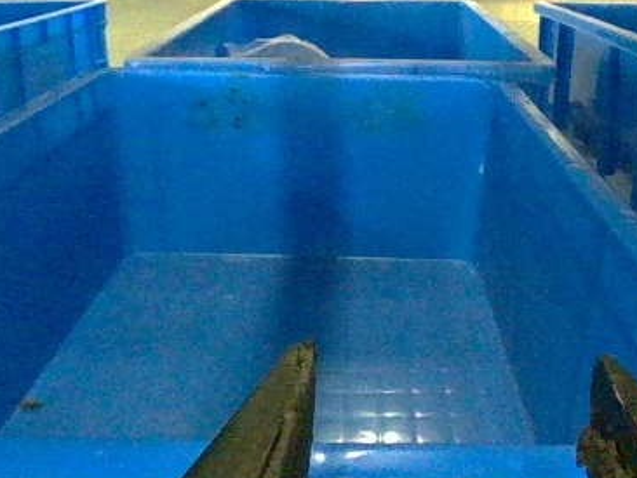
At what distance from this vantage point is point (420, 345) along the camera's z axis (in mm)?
481

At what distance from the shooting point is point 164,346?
48.2 cm

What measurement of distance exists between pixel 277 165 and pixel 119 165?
0.123m

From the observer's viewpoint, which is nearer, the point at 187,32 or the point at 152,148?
the point at 152,148

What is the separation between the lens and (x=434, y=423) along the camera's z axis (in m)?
0.412

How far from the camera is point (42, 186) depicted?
0.442 metres

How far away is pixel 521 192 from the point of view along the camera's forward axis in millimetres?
434

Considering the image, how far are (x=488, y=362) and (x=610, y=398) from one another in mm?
384

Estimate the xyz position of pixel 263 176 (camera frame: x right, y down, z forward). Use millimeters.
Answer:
(-43, -50, 565)

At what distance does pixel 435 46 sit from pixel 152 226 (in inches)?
21.31

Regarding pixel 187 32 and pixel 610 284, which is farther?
pixel 187 32

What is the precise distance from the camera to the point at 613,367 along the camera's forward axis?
0.301 ft

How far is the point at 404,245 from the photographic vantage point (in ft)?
1.905

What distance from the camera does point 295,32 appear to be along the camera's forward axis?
0.965m

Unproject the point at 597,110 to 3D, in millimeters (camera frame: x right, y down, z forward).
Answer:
(301, -139, 729)

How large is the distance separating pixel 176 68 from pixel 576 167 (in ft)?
1.066

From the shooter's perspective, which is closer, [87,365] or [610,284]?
[610,284]

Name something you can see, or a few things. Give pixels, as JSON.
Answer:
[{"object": "large blue crate", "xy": [321, 459]}]
